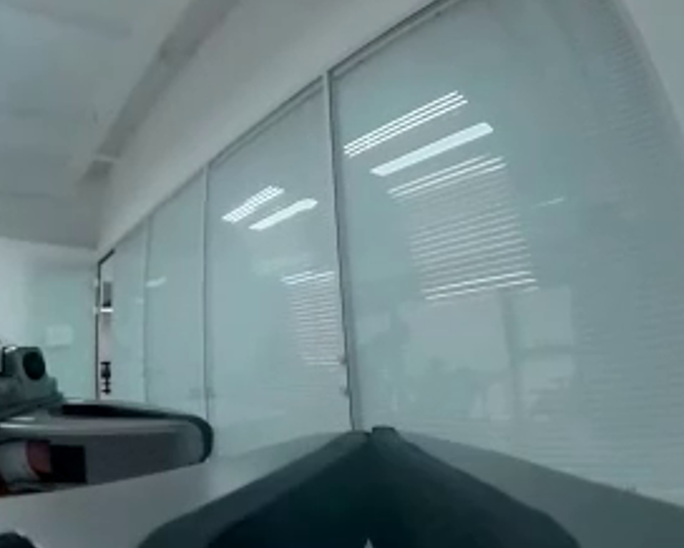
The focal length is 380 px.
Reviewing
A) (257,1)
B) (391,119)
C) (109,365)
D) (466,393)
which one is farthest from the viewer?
(109,365)

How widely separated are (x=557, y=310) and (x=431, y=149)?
0.613 meters

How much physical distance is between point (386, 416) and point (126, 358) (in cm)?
254.1

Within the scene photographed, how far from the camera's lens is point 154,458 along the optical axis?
15.4 centimetres

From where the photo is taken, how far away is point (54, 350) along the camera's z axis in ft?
10.615

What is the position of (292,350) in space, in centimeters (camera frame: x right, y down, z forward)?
(-19.7, 30.7, 151.3)

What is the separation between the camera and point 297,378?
1482mm

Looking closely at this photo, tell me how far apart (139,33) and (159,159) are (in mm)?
904

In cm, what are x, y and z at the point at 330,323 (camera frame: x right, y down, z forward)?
(-4.2, 17.8, 137.7)

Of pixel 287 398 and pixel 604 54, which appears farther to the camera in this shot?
pixel 287 398

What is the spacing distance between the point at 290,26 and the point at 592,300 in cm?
180.6

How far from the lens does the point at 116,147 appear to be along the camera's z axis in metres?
3.328

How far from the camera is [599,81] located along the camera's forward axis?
0.776 metres

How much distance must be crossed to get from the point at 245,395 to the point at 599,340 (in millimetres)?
1469

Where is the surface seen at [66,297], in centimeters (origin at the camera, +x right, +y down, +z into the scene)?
(-273.2, 27.8, 338.0)

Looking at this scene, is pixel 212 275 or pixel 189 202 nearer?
pixel 212 275

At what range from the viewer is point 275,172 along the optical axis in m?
1.678

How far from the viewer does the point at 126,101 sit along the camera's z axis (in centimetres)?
278.9

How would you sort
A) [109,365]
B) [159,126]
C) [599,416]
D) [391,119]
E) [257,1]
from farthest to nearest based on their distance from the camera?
1. [109,365]
2. [159,126]
3. [257,1]
4. [391,119]
5. [599,416]

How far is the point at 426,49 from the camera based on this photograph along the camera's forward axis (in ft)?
3.791

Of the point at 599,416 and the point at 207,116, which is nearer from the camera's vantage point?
the point at 599,416

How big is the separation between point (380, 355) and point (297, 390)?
0.443 m

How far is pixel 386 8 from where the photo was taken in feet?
4.144
